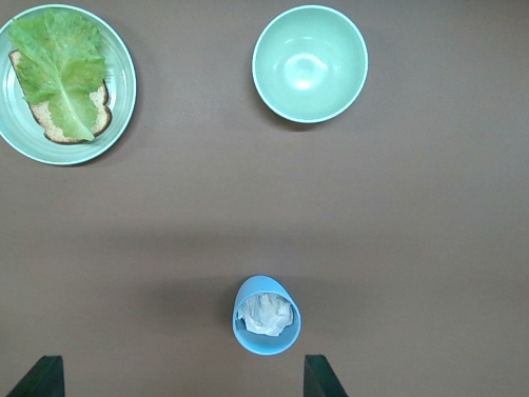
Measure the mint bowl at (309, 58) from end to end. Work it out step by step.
Physical size ≈ 13.5 cm
Endpoints: (309, 5), (309, 122)
Size in the image = 122 - 5 = 117 px
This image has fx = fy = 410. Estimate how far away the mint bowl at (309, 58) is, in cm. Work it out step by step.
Depth = focal length · physical size / size in the image = 410 · 13.5 / 117 = 47.3 cm
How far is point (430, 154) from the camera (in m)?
0.538
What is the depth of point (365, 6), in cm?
51.6
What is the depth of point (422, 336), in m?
0.571
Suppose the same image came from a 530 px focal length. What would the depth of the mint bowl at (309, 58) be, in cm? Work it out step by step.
Depth = focal length · physical size / size in the image = 530 · 13.5 / 117 = 61.2 cm
